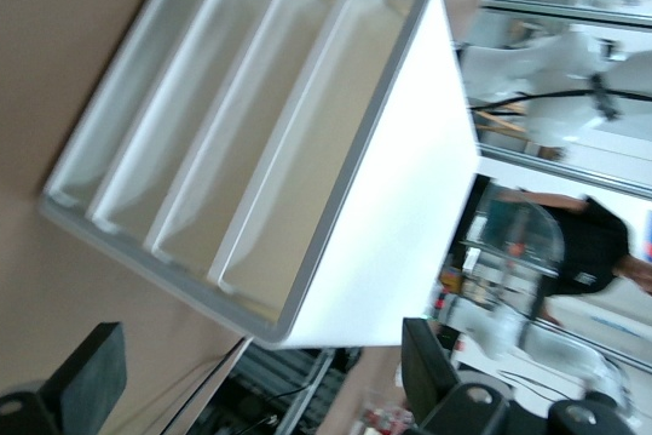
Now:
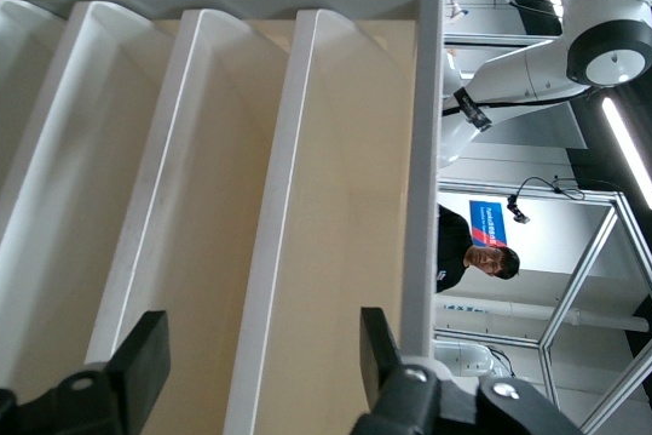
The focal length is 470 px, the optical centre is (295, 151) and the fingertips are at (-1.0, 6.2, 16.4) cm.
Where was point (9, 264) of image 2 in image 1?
[152, 123]
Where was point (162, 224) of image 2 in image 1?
[235, 114]
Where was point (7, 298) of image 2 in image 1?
[149, 143]
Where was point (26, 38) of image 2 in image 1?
out of view
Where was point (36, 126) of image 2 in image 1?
[178, 47]
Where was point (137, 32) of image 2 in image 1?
out of view
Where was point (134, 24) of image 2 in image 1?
out of view
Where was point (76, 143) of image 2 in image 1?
[201, 60]
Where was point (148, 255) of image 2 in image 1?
[224, 130]
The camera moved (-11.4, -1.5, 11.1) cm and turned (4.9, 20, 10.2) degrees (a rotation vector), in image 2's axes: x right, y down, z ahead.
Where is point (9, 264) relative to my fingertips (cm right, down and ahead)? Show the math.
Match in image 1: (152, 123)
Lens distortion: small
Corrected for the turn = (152, 123) rotated by (-4.9, -20, -10.2) degrees = (-57, 209)
Shift in x = -57 - 9 = -66 px
Pixels from centre = -57 - 295 = -352 px
Depth = (focal length * move right - pixels from centre * move ahead) / shift = (470 * (-11.4) - (-352) * 11.1) / (-66) = (-5358 - (-3907.2)) / (-66) = -1450.8 / (-66) = 22.0 cm
Right of the camera = (x - centre x) * depth / focal length = (9 - 295) * 22.0 / 470 = -13.4 cm
Down from the camera = (y - centre y) * depth / focal length = (264 - 151) * 22.0 / 470 = 5.3 cm
From the fingertips = (right, down, depth) - fingertips = (-13.4, 5.3, 22.0) - (-1.0, 6.2, 16.4) = (-12.4, -0.9, 5.6) cm
Between the fingers? no
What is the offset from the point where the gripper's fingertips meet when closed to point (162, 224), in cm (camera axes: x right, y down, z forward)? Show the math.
Match in image 1: (235, 114)
Lens distortion: small
Corrected for the turn = (235, 114) rotated by (-4.9, -20, -10.2) degrees = (51, 181)
Shift in x = 51 - 162 = -111 px
Pixels from centre = 51 - 295 = -244 px
Depth = (focal length * move right - pixels from centre * move ahead) / shift = (470 * (-11.4) - (-244) * 11.1) / (-111) = (-5358 - (-2708.4)) / (-111) = -2649.6 / (-111) = 23.9 cm
Right of the camera = (x - centre x) * depth / focal length = (162 - 295) * 23.9 / 470 = -6.8 cm
Down from the camera = (y - centre y) * depth / focal length = (224 - 151) * 23.9 / 470 = 3.7 cm
From the fingertips = (right, down, depth) - fingertips = (-6.8, 3.7, 23.9) - (-1.0, 6.2, 16.4) = (-5.8, -2.5, 7.5) cm
Between the fingers? no
